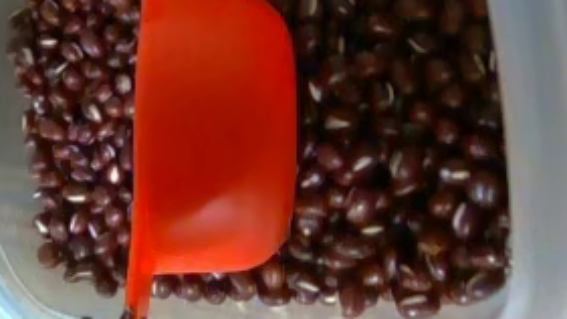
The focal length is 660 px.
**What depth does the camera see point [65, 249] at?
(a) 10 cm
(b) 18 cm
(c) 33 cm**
(b) 18 cm

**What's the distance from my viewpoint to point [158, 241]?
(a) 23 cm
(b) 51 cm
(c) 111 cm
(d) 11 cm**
(d) 11 cm

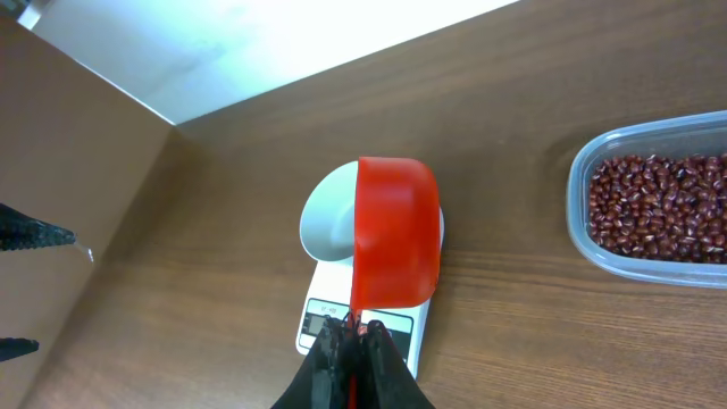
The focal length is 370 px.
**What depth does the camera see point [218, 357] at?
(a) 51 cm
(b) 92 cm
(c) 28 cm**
(a) 51 cm

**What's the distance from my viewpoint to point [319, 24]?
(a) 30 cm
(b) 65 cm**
(b) 65 cm

